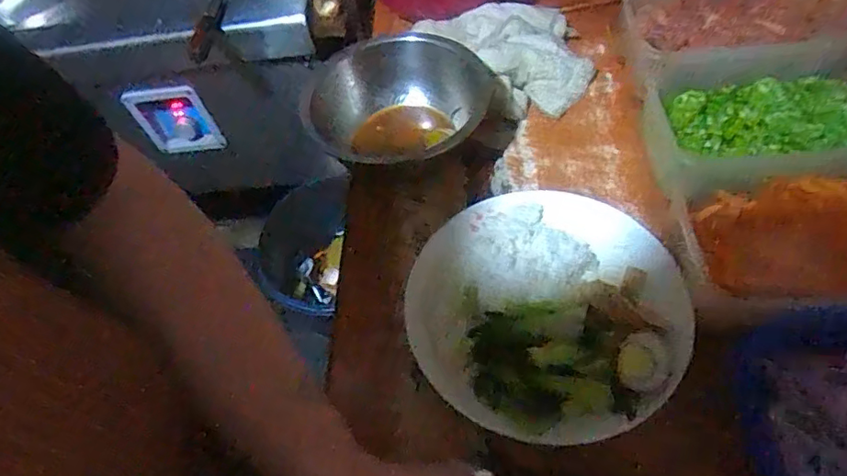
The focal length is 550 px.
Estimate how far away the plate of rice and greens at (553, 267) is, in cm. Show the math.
Opposite edges: (403, 318), (694, 318)
Real size ≈ 26.5 cm
Size in the image = 694 - 403 = 291 px
Depth = focal length · real size / size in the image = 550 · 26.5 / 291 = 50.1 cm
